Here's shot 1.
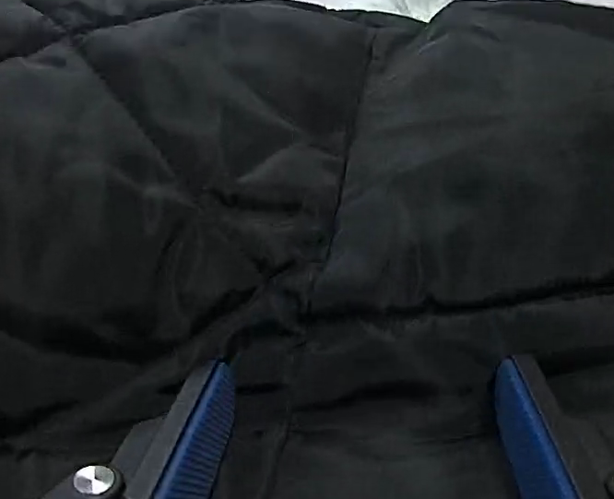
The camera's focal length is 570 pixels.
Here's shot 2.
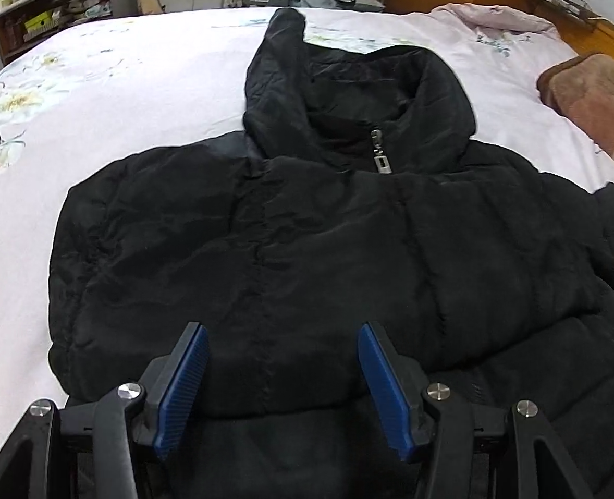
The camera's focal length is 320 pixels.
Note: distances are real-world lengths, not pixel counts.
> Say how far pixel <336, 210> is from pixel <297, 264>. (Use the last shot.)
They're about 4.6 cm apart.
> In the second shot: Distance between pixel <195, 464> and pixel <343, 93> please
It comes to 33.9 cm.
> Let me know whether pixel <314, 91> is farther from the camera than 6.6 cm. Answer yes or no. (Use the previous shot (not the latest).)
Yes
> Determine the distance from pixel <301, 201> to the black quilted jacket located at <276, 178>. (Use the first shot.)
It comes to 0.9 cm.
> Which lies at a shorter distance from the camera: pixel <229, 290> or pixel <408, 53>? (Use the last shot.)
Closer: pixel <229, 290>
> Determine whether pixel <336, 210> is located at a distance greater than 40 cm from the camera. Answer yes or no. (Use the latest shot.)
No
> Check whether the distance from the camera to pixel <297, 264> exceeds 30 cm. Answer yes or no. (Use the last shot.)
No
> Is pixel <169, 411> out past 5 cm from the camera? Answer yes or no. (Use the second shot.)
Yes
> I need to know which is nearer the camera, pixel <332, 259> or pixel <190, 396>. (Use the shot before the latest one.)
Pixel <190, 396>, I think.
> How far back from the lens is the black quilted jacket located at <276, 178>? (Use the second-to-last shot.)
About 13.7 cm from the camera.
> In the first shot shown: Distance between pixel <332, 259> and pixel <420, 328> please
About 2.5 cm apart.
